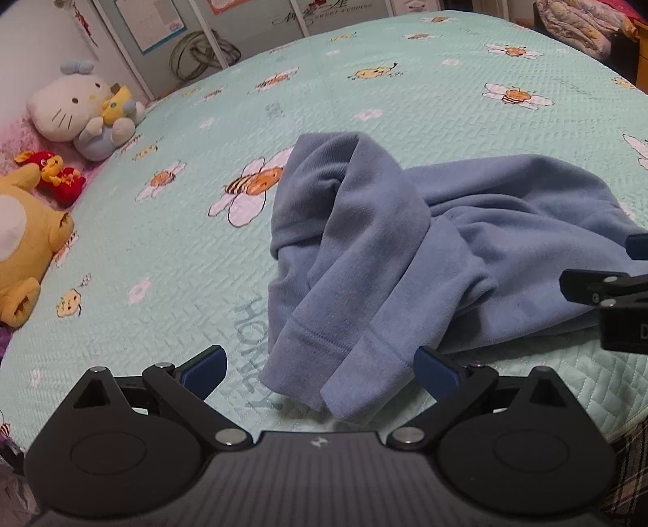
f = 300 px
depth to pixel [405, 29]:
852 mm
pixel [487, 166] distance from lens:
261 mm
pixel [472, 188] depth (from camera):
261 mm
